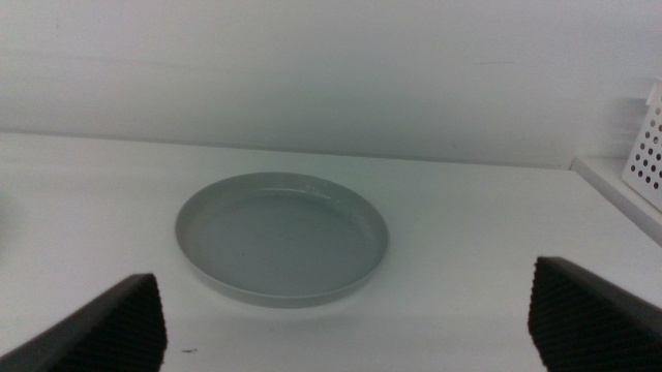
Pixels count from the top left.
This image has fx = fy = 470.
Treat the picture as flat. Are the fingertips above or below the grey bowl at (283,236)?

Below.

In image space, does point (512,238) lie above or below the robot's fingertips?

Above.

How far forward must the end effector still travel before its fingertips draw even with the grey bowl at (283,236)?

0.290 meters.

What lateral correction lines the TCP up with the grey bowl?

0.049 meters to the left.

